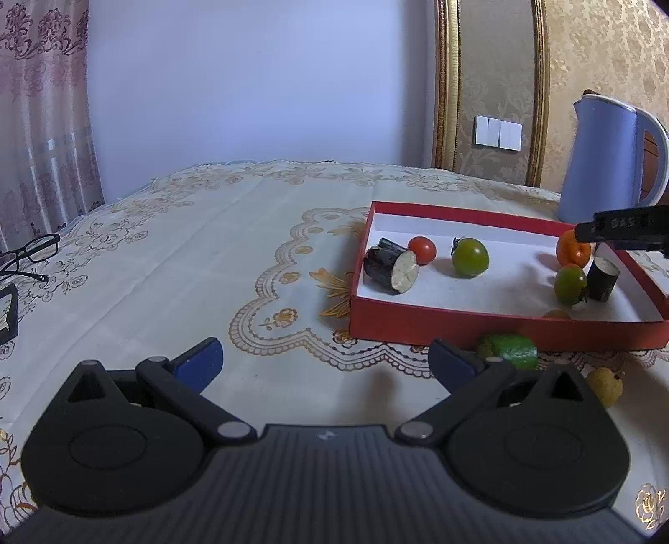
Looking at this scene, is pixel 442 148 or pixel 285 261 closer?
pixel 285 261

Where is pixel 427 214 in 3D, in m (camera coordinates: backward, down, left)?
(-0.336, -0.058, -0.113)

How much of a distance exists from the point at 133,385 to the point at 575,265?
1.046 ft

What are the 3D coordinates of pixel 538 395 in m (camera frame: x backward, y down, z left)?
(-0.065, 0.035, -0.057)

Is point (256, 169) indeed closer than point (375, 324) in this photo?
No

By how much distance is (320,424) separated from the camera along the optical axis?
0.481ft

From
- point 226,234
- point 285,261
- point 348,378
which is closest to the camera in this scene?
point 348,378

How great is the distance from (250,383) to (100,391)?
0.107 meters

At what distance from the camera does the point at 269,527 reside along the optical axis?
36mm

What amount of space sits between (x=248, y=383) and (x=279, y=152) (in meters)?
0.893

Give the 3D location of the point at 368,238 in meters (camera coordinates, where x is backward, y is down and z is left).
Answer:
(-0.298, -0.026, -0.040)

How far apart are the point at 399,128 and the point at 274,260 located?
0.789 meters

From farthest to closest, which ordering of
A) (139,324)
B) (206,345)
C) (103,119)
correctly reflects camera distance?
(103,119)
(139,324)
(206,345)

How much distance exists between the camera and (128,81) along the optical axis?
0.797 m

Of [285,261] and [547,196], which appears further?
[547,196]

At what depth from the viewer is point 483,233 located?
327 mm

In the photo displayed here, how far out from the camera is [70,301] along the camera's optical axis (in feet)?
0.755

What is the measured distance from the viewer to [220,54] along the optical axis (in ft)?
2.575

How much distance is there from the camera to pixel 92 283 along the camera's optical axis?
0.259 meters

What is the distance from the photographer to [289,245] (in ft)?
1.067

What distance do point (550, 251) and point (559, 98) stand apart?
90.3 centimetres

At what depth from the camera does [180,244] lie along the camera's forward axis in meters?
0.335

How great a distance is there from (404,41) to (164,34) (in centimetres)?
79.0
